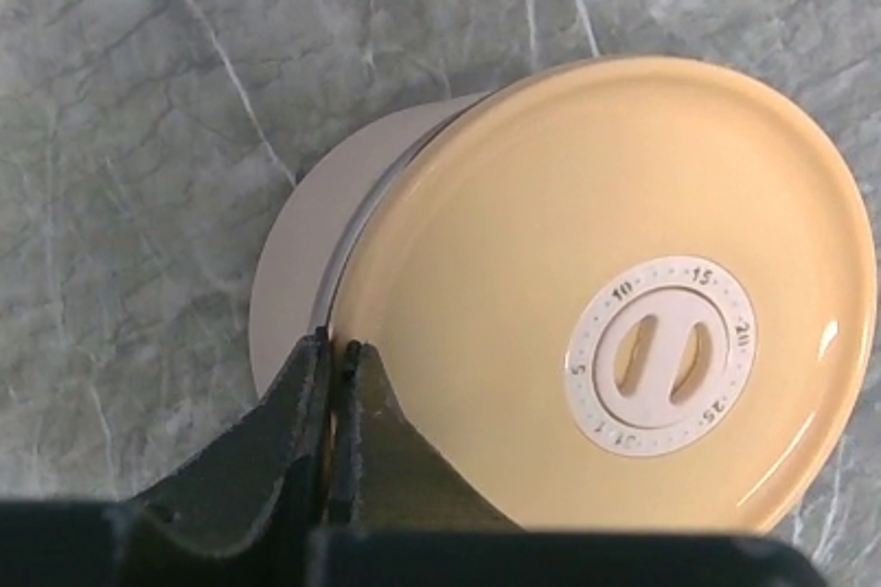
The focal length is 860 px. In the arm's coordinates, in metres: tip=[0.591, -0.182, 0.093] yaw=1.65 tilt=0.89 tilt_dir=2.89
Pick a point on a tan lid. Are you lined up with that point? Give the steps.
Tan lid: pixel (612, 285)
Spot straight below the gripper: (255, 314)
Offset right in the image ≈ 0.050 m
Offset up in the image ≈ 0.012 m
Image right, in the arm's axes = (cos(yaw), sin(yaw)) = (cos(1.65), sin(1.65)) = (-0.079, 0.997)
Image up, in the arm's axes = (-sin(yaw), cos(yaw)) = (-0.997, -0.079)
Move = offset right × image right + offset up × image up = 0.050 × (-0.079, 0.997) + 0.012 × (-0.997, -0.079) = (-0.016, 0.049) m
Goal = tip + move = (0.591, -0.182) + (-0.016, 0.049) = (0.575, -0.133) m
Length of the move = √((-0.016)² + 0.049²) = 0.052 m
Lined up (within 0.02 m)? 0.052 ≥ 0.02, so no
